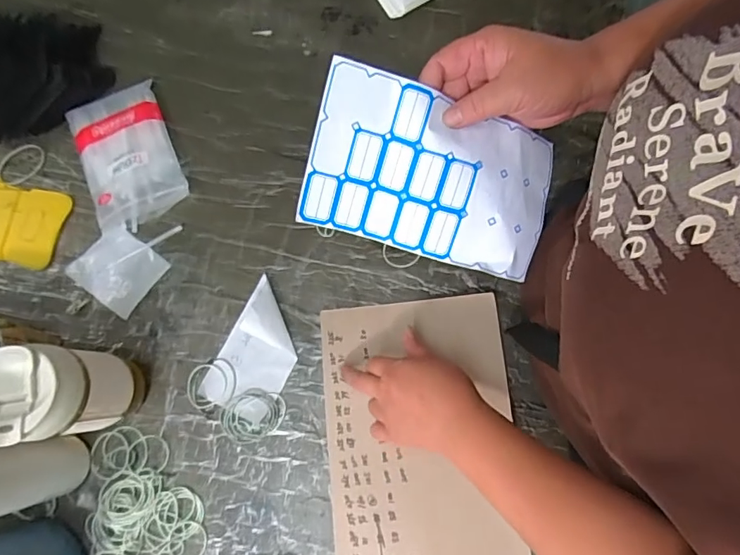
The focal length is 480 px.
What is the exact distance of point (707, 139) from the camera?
22.5cm

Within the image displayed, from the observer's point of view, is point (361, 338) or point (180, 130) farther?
point (180, 130)

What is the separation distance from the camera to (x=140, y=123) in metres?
0.607

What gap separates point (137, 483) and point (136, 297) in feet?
0.680

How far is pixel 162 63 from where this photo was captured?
64.9cm

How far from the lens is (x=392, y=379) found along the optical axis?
0.457 m

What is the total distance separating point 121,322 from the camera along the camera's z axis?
581 millimetres

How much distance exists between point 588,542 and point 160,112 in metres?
0.641

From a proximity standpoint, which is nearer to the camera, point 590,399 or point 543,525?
point 590,399

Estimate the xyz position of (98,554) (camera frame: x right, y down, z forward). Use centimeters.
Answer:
(-28.5, 29.2, 51.9)

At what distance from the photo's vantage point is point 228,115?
2.057 ft

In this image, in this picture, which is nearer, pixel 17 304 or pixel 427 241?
pixel 427 241

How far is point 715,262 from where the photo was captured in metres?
0.202

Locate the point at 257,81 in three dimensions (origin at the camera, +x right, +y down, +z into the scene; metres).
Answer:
(-0.145, -0.254, 0.633)

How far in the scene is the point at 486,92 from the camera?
32.9 centimetres

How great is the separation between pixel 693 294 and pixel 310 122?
506 mm

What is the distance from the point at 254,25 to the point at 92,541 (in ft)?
2.108

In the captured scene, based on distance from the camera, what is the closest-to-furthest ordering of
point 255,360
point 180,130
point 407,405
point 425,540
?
1. point 407,405
2. point 425,540
3. point 255,360
4. point 180,130

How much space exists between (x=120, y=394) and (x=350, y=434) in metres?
0.242

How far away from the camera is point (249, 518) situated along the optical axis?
1.712ft

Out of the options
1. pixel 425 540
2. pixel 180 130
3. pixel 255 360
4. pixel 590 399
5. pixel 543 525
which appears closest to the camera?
pixel 590 399

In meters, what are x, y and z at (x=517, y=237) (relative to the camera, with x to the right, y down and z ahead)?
(0.118, -0.032, 0.384)

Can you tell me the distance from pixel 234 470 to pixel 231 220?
288mm
